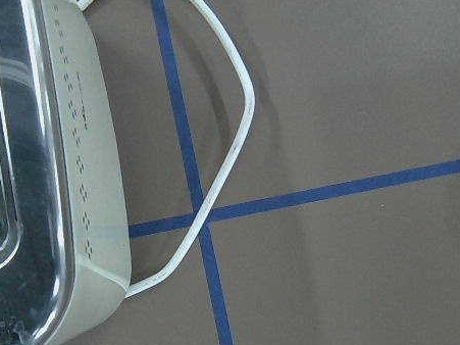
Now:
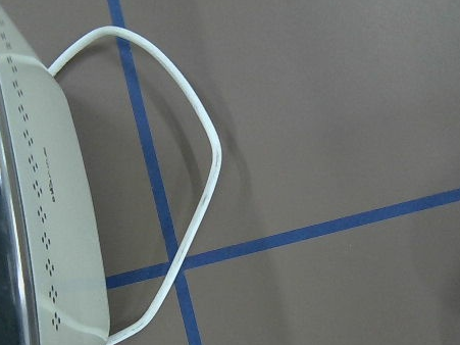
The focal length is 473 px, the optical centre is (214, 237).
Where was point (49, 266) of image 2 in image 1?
[83, 192]
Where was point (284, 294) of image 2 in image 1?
[311, 252]
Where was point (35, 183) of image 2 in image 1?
[70, 102]
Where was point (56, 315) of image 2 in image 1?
[88, 244]
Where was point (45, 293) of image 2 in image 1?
[79, 217]
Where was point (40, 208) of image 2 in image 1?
[74, 130]
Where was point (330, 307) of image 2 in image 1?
[358, 268]
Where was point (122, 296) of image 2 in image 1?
[144, 246]
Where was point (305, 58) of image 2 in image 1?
[345, 7]
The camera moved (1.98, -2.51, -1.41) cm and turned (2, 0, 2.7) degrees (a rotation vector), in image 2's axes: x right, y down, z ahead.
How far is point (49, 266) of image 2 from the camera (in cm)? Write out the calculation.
In image 1: (83, 192)
Lens distortion: small
Without the rotation = (83, 192) rotated by (-2, 0, -2.7) degrees = (82, 215)
Disparity in y = 215 - 266 = -51 px
Pixels from centre = 215 - 237 = -22 px
Depth = (focal length * move down - pixels from centre * move ahead) / disparity = (473 * (-2.51) - (-22) * (-1.41)) / (-51) = (-1187.23 - 31.02) / (-51) = -1218.25 / (-51) = 23.9 cm
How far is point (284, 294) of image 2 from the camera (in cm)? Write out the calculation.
In image 1: (311, 252)
Lens distortion: small
Without the rotation = (311, 252) rotated by (-2, 0, -2.7) degrees = (312, 264)
Disparity in y = 264 - 294 = -30 px
Pixels from centre = 264 - 237 = 27 px
Depth = (focal length * move down - pixels from centre * move ahead) / disparity = (473 * (-2.51) - 27 * (-1.41)) / (-30) = (-1187.23 - (-38.07)) / (-30) = -1149.16 / (-30) = 38.3 cm
